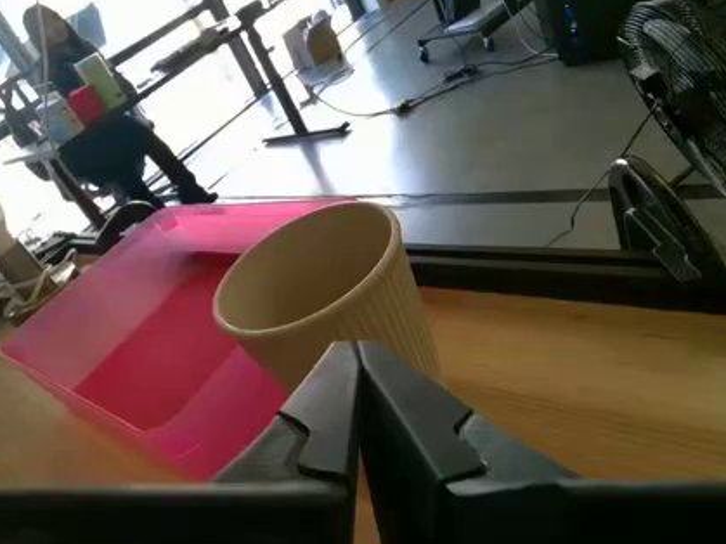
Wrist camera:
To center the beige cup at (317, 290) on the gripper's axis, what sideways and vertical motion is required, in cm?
0.8cm to the left / 5.0cm down
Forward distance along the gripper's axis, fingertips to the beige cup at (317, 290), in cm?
approximately 15.2cm
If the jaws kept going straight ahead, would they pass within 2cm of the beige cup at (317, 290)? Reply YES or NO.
NO
